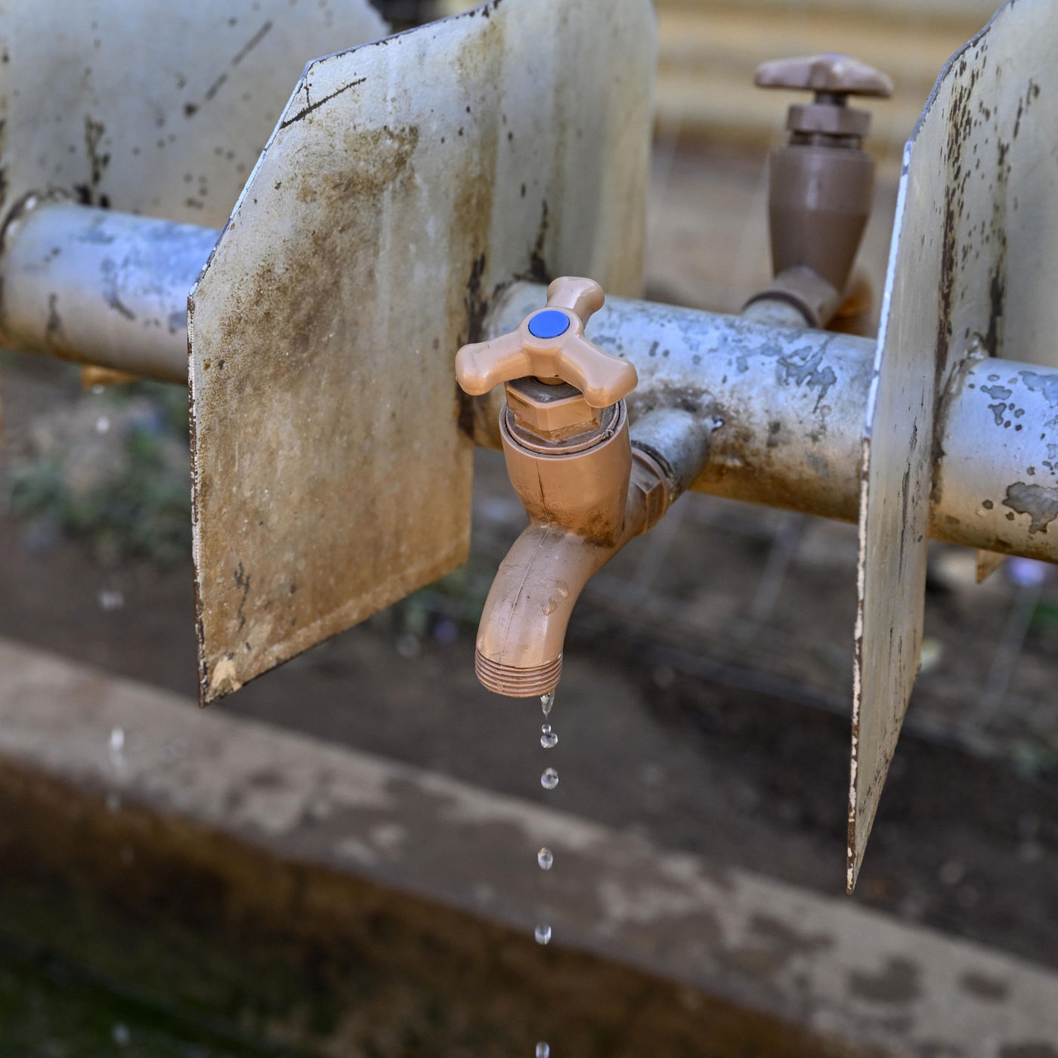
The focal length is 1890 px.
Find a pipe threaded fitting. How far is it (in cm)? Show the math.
Pixel: (518, 677)
Edge pixels: (474, 671), (558, 680)
Span in the image = √((558 − 474)² + (680 − 671)²) = 84 px
Real span ≈ 2.6 cm
Depth = focal length × real span ÷ span in the image = 1890 × 2.6 ÷ 84 = 58.5 cm
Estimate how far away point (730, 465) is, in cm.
63.3
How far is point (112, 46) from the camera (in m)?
0.77
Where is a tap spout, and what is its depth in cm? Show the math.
Pixel: (555, 585)
Edge pixels: (483, 682), (650, 456)
Span in the image = √((650 − 483)² + (682 − 456)²) = 281 px
Real span ≈ 8.8 cm
Depth = focal length × real span ÷ span in the image = 1890 × 8.8 ÷ 281 = 59.2 cm
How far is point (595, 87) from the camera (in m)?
0.73
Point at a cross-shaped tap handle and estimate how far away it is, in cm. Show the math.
Pixel: (552, 348)
Edge pixels: (456, 359), (632, 365)
Span in the image = √((632 − 456)² + (365 − 359)²) = 176 px
Real span ≈ 5.1 cm
Depth = focal length × real span ÷ span in the image = 1890 × 5.1 ÷ 176 = 54.8 cm
